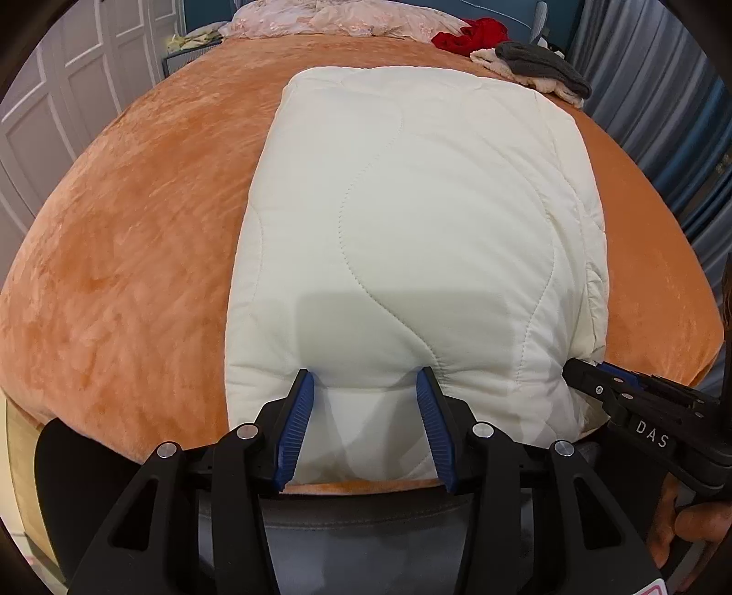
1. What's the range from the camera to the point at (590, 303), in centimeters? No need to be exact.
It's roughly 14 centimeters from the lens.
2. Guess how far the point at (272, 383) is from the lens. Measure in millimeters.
About 122 millimeters.
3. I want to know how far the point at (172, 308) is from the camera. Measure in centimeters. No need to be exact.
18 centimeters, roughly.
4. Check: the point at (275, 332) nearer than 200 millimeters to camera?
yes
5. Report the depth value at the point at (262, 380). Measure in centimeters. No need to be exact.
I'd say 12 centimeters.
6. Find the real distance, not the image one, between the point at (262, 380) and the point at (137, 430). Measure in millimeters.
It comes to 134 millimeters.
